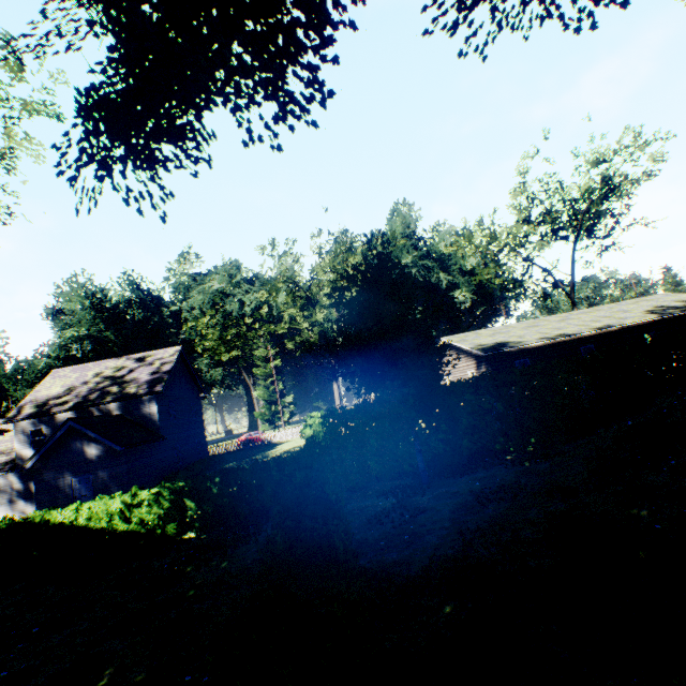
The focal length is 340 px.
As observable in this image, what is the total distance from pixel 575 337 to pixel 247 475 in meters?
24.0

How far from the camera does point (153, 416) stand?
26188mm

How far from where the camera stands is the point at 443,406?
44.4 ft

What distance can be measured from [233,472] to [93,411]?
20.2 meters

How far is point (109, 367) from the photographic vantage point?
30375 mm

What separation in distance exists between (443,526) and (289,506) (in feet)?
14.2

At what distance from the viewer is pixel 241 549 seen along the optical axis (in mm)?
9664

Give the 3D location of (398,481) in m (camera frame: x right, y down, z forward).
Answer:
(2.11, 5.31, 13.12)

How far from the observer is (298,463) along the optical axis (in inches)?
472

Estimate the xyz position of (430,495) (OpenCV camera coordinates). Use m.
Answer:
(2.75, 4.80, 10.78)

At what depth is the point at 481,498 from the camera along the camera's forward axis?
953 cm

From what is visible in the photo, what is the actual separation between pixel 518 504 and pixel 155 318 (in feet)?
229

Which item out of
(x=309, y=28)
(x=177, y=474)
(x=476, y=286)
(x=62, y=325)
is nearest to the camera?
(x=309, y=28)

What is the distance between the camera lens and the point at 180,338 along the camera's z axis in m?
70.9

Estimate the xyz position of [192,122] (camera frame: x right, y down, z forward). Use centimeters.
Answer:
(-508, -744, 1158)

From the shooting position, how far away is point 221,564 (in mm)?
8930

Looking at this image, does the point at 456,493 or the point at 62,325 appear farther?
the point at 62,325

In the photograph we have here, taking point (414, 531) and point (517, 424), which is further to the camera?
point (517, 424)

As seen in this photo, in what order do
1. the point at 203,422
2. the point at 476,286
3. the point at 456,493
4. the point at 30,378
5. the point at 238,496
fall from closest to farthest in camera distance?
1. the point at 456,493
2. the point at 238,496
3. the point at 203,422
4. the point at 30,378
5. the point at 476,286

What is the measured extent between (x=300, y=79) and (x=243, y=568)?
41.6ft

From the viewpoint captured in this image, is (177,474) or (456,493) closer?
(456,493)

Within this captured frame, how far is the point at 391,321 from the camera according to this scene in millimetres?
13008

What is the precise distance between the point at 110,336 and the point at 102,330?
1621mm
